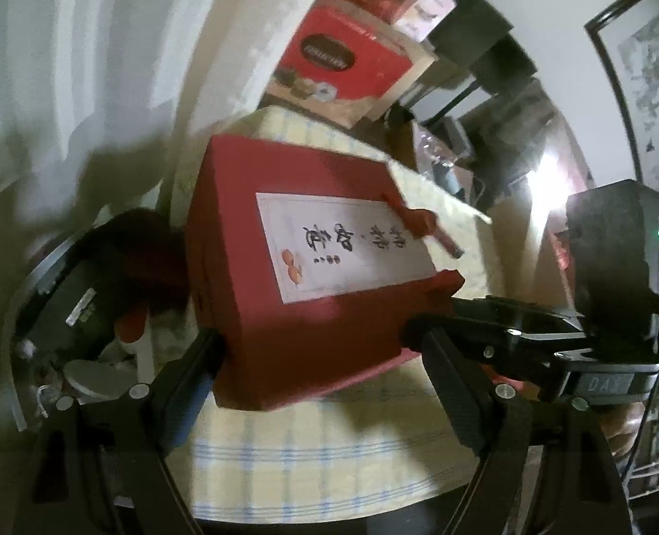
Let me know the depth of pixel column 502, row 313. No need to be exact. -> 161 millimeters.
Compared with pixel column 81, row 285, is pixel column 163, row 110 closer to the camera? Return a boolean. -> true
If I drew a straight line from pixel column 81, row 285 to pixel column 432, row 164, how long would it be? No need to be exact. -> They're about 878 millimeters apart.
